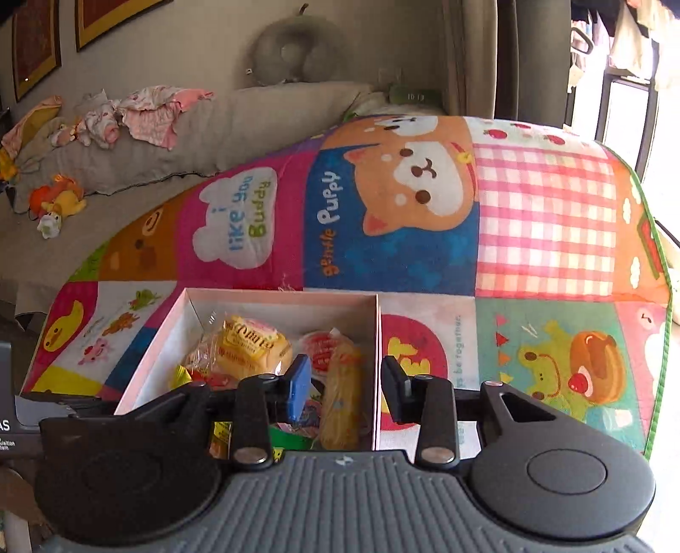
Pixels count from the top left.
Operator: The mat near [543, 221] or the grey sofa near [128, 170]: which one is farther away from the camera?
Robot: the grey sofa
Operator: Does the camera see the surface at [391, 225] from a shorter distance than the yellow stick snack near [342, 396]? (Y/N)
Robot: N
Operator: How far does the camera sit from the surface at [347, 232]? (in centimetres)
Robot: 35.4 centimetres
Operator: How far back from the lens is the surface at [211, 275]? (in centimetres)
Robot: 40.2 centimetres
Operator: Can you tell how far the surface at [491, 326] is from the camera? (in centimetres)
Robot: 31.3 centimetres
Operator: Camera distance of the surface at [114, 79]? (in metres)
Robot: 0.962 metres
